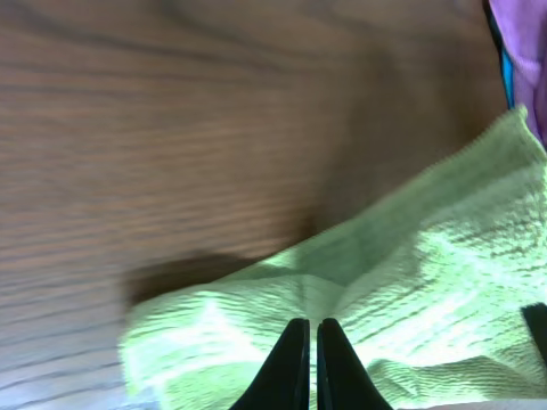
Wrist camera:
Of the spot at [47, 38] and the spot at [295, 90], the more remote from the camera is the spot at [295, 90].
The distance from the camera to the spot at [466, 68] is 31.5 cm.
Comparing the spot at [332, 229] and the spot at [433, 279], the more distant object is the spot at [332, 229].
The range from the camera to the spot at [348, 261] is 24.5 cm.
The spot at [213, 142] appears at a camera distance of 23.6 cm.
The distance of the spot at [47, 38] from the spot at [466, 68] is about 31.3 cm.
